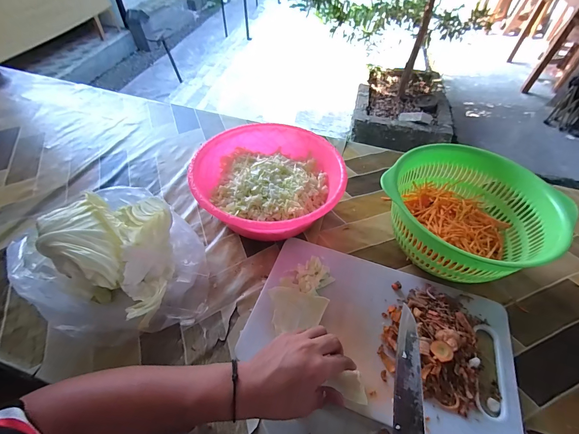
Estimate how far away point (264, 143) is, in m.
0.449
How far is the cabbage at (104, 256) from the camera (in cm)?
37.8
